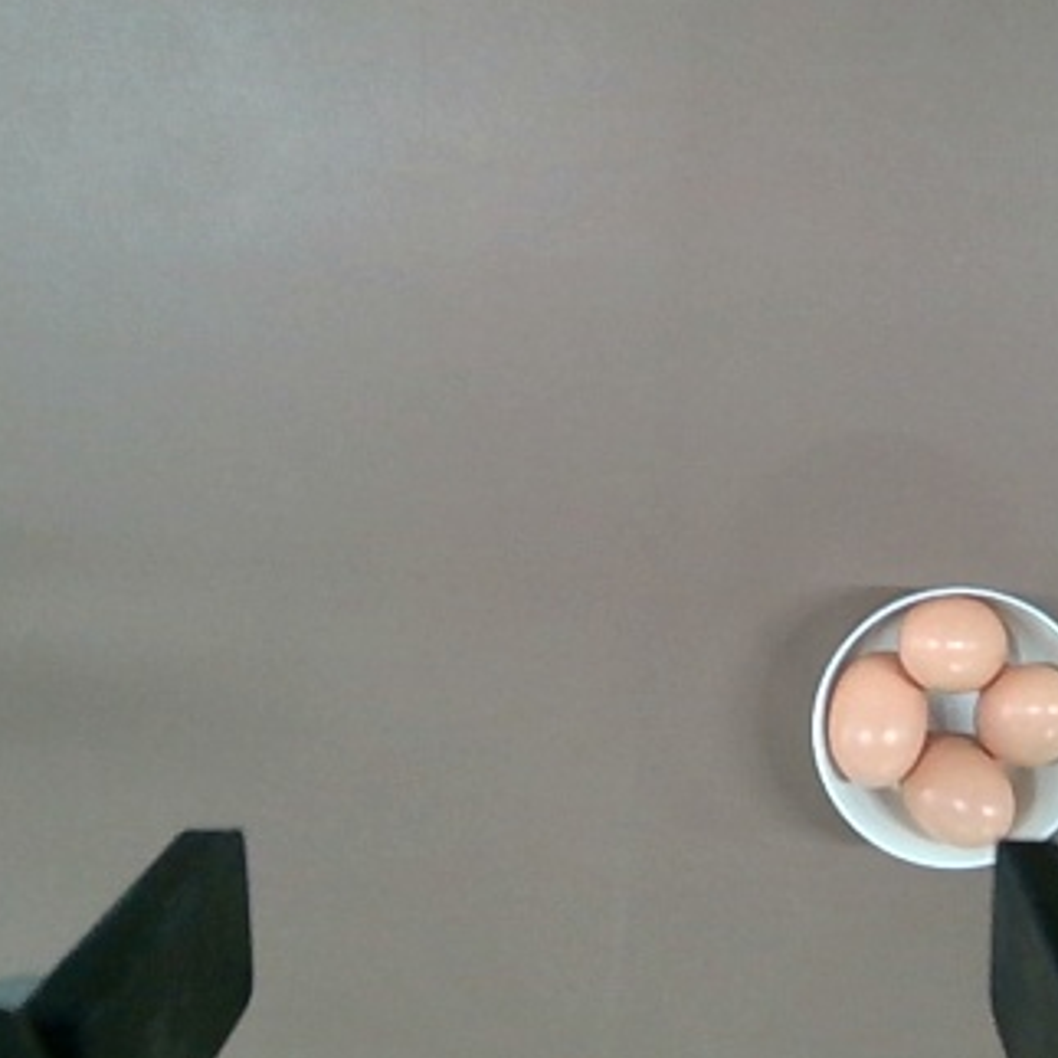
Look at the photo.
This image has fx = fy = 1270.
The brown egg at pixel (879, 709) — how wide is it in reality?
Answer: 1.6 inches
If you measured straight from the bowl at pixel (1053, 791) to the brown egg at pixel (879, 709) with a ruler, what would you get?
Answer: 3.3 inches
